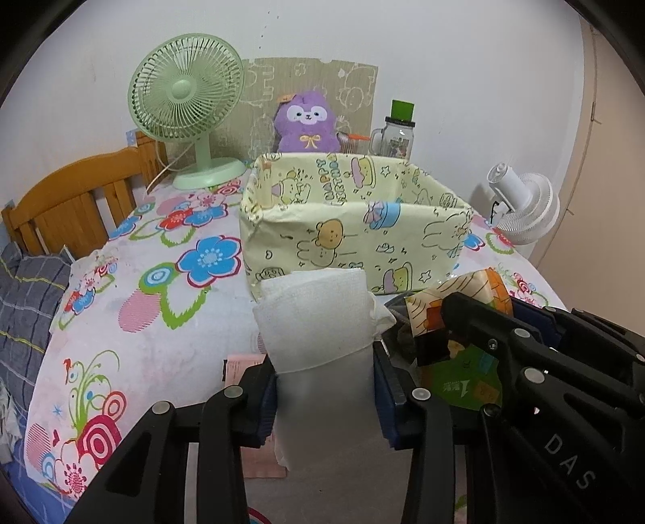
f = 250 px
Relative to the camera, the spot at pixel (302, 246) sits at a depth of 180 mm.
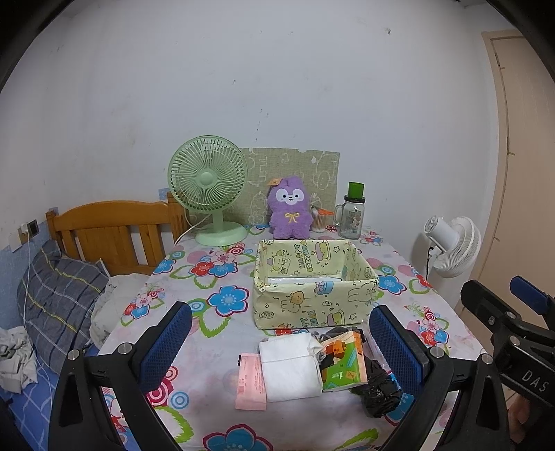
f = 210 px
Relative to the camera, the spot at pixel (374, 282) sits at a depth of 306 mm.
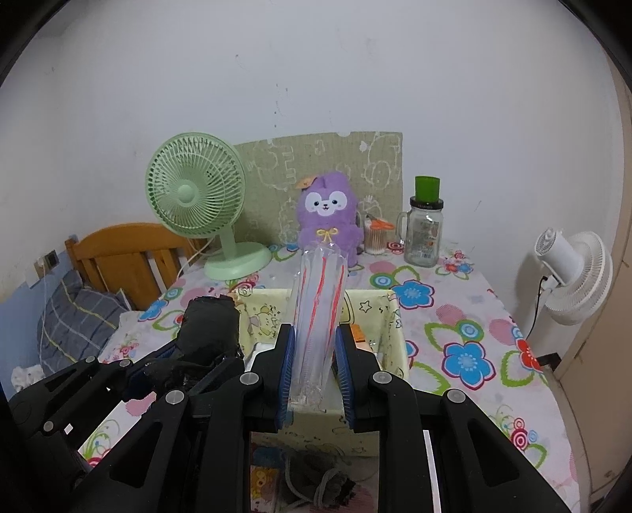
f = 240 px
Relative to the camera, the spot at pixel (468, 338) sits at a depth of 296 mm.
